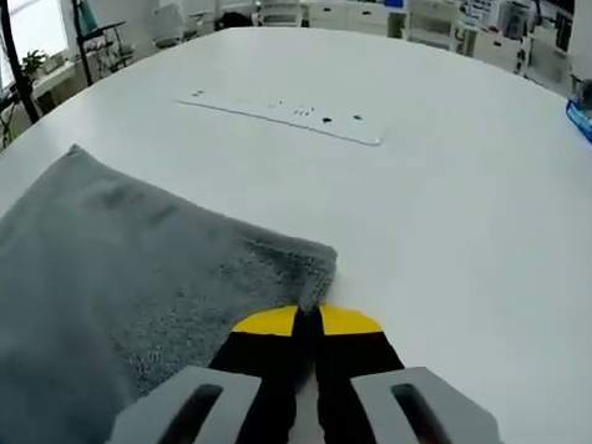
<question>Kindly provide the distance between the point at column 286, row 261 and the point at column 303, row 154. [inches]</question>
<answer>approx. 4.5 inches</answer>
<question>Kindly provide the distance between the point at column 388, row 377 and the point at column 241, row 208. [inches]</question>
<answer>approx. 5.6 inches</answer>
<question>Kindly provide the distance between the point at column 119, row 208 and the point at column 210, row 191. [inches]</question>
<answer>approx. 3.0 inches</answer>
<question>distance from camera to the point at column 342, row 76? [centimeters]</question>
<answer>approx. 34.5 centimeters</answer>
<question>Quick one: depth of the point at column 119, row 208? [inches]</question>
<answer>approx. 6.7 inches</answer>
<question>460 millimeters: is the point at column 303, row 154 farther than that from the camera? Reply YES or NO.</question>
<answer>NO</answer>
